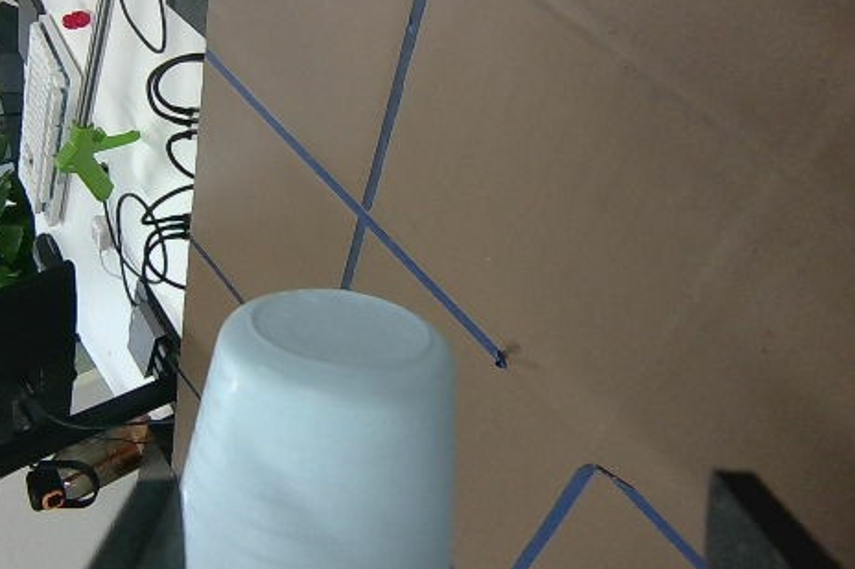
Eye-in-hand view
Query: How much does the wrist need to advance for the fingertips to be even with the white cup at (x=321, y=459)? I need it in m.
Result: Around 0.020 meters.
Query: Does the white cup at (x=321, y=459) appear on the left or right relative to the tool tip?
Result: Left.
